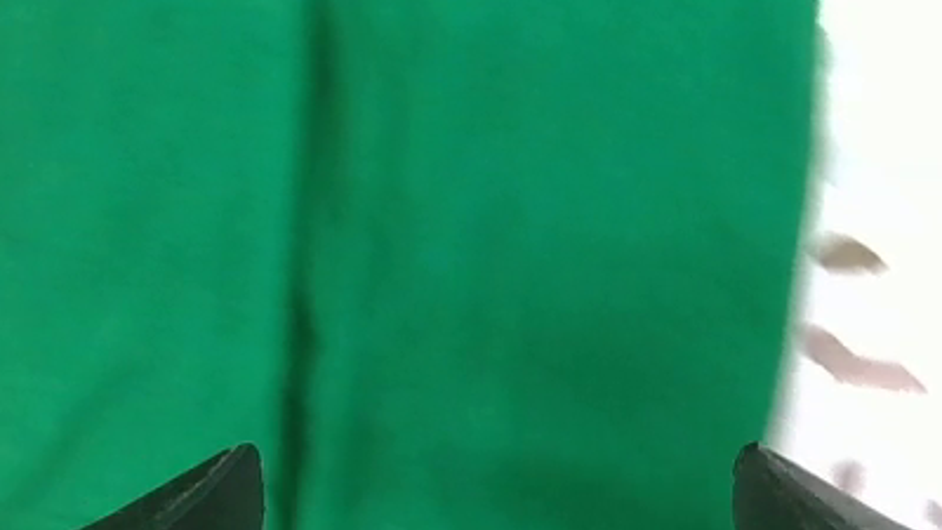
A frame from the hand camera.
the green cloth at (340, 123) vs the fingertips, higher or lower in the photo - higher
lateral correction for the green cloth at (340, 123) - left 1.3 inches
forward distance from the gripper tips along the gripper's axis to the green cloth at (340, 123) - 3.2 inches
